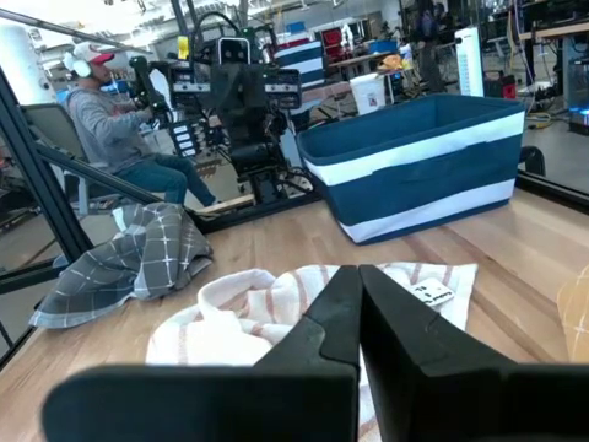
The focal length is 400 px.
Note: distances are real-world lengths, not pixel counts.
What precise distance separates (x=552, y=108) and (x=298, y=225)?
12.304ft

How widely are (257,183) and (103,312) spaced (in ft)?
1.095

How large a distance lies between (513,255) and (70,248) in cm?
71.0

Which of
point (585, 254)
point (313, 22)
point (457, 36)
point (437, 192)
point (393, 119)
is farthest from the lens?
point (313, 22)

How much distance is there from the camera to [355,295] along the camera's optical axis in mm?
83

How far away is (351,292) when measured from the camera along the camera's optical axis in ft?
0.278

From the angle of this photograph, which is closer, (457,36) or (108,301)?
(108,301)

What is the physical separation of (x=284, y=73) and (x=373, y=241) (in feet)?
0.899

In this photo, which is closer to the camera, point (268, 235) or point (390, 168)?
point (390, 168)

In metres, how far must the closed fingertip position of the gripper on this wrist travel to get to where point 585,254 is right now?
0.393

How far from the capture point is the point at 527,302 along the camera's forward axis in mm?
344

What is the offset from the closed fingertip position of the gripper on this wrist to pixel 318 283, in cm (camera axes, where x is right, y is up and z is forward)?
(0.7, -4.4, 29.2)

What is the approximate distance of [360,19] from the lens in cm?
439.0

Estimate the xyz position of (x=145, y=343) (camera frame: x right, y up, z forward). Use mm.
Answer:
(-167, -138, 459)

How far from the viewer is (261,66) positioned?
56.5 centimetres

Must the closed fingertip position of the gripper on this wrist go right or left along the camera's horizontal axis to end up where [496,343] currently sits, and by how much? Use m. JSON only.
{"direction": "right", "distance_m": 0.146}

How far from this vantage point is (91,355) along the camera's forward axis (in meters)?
0.467

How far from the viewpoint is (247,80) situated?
546mm

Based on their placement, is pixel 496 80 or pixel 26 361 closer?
pixel 26 361

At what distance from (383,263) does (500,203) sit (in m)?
0.198

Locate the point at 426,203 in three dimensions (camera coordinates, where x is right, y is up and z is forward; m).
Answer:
(0.176, 0.024, 0.521)

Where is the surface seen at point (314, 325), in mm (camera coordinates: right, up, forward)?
(4, -18, 70)

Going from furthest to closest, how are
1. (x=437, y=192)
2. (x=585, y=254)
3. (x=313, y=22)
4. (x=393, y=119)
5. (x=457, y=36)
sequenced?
(x=313, y=22) > (x=457, y=36) > (x=393, y=119) > (x=437, y=192) > (x=585, y=254)

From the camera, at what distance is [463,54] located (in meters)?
2.752

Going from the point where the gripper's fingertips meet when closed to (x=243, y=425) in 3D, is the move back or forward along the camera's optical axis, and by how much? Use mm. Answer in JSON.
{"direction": "back", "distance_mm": 72}

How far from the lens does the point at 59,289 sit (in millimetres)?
556

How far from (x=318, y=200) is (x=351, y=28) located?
167.56 inches
